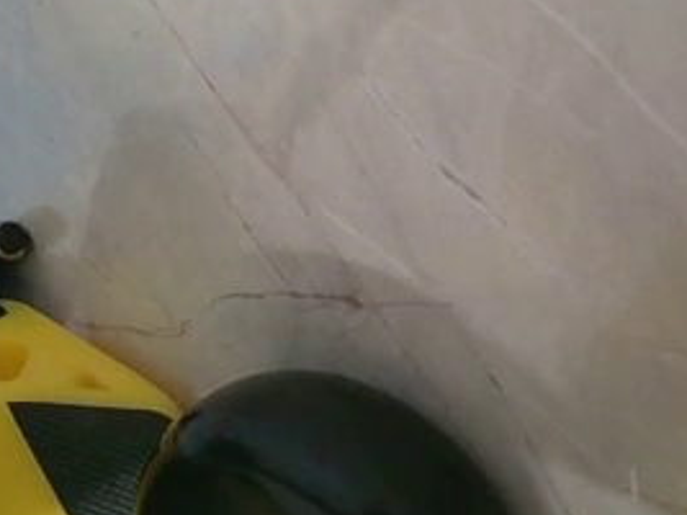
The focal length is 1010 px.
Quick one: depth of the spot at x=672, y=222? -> 7.9 centimeters
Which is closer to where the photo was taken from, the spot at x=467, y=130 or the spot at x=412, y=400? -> the spot at x=467, y=130
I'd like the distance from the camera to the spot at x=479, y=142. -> 8.9 centimeters
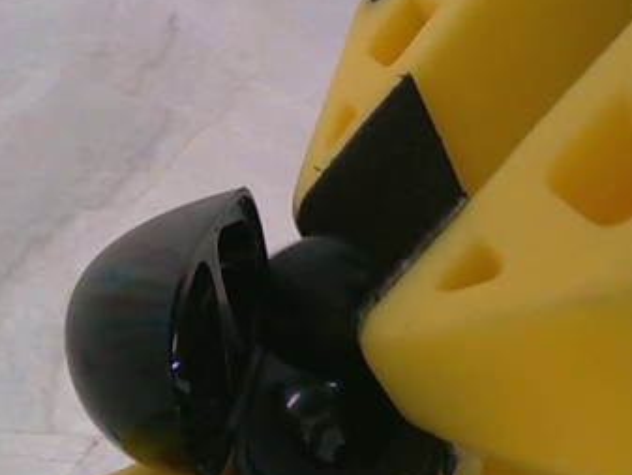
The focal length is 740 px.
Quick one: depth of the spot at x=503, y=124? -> 8.7 centimeters
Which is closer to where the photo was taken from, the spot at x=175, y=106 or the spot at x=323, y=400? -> the spot at x=323, y=400
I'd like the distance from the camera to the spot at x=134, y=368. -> 6.3 centimeters
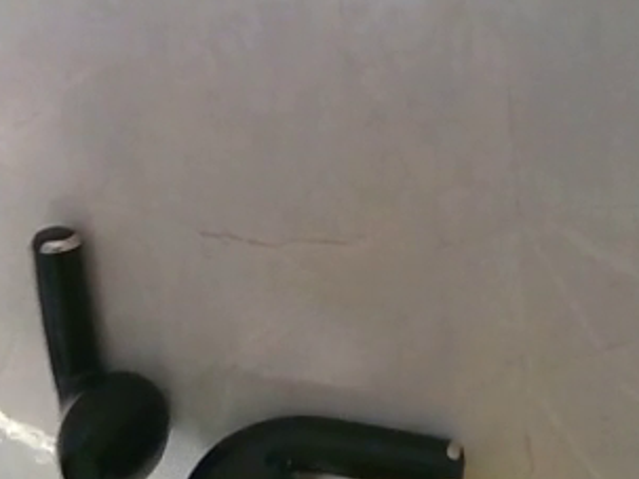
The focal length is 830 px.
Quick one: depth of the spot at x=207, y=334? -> 9.7 centimeters
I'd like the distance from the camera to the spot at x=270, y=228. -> 8.9 centimeters
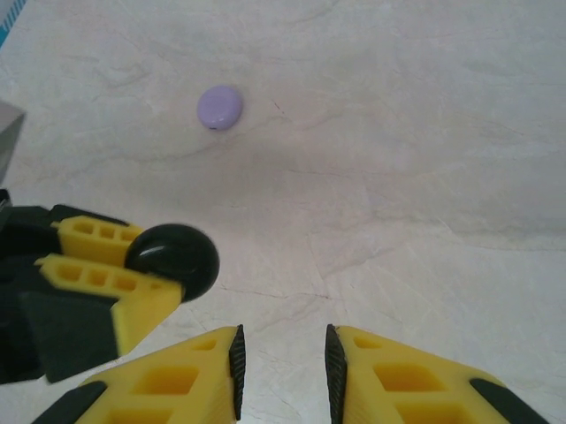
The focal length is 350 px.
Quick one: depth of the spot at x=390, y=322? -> 27.6 centimeters
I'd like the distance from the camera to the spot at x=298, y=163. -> 34.0 centimeters
